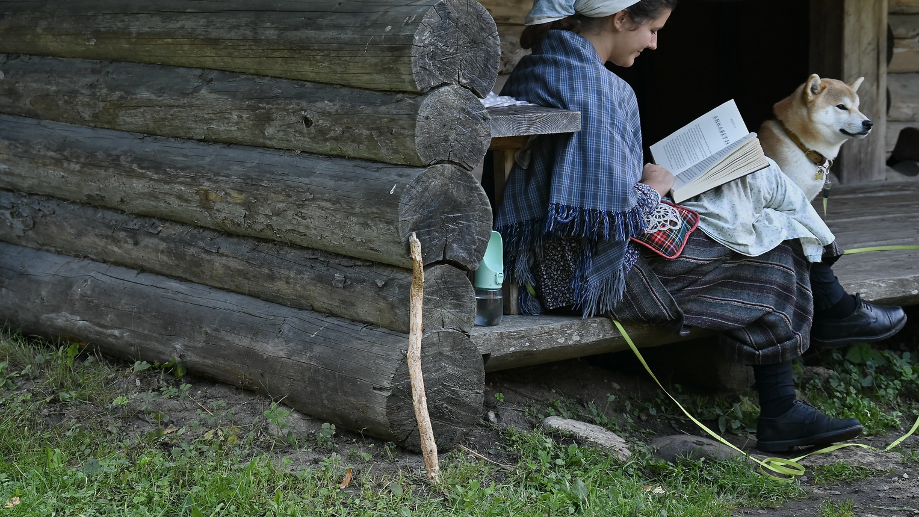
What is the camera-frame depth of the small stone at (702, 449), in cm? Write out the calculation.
Opposite edges: (654, 454), (737, 451)
True size across the line of sight: about 29.7 cm
Size in pixels = sqrt((737 - 654)^2 + (454 - 451)^2) = 83 px
Focal length: about 1030 px
Depth = focal length * true size / size in pixels = 1030 * 29.7 / 83 = 368.6 cm
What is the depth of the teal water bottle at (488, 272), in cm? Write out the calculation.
Opposite edges: (492, 230), (489, 326)
True size across the line of sight: about 32.9 cm
Size in pixels = sqrt((492 - 489)^2 + (326 - 230)^2) = 96 px
Depth = focal length * true size / size in pixels = 1030 * 32.9 / 96 = 353.0 cm
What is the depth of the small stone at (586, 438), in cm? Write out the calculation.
Opposite edges: (544, 418), (631, 454)
True size across the line of sight: about 33.3 cm
Size in pixels = sqrt((631 - 544)^2 + (454 - 418)^2) = 94 px
Depth = focal length * true size / size in pixels = 1030 * 33.3 / 94 = 364.9 cm
